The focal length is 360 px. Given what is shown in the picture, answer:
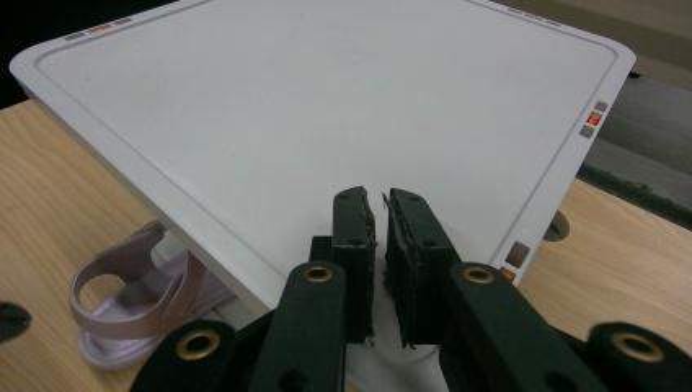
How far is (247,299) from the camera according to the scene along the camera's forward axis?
0.337 feet

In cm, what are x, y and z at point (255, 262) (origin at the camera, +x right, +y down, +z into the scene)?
(-2.6, 1.9, 10.3)

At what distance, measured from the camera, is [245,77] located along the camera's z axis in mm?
173

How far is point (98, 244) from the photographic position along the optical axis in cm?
29.9

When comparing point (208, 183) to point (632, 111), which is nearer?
point (208, 183)

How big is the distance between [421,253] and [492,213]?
0.061m

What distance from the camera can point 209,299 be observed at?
25.9 centimetres

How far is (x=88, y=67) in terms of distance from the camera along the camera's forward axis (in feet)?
0.563

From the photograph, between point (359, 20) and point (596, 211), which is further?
point (596, 211)

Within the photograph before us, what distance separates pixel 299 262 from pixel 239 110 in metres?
0.083

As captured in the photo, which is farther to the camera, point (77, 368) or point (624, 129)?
point (624, 129)

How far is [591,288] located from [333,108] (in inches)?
11.02

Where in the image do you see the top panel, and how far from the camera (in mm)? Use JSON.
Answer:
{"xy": [327, 106], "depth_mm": 160}

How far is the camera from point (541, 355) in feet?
0.162

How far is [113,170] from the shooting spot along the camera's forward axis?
0.128 m

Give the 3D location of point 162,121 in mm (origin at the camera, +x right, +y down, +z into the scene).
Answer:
(-76, -31, 147)

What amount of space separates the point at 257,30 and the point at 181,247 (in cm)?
18.4

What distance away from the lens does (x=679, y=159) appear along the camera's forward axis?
4.526 ft
